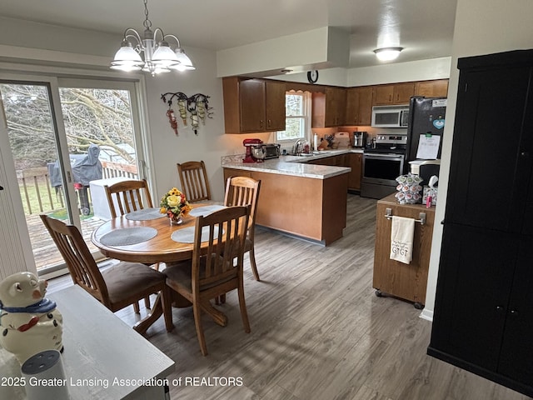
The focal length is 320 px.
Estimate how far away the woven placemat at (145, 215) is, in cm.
272.3
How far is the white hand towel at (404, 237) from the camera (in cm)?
245.1
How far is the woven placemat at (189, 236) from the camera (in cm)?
221.9
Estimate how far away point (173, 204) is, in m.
2.465
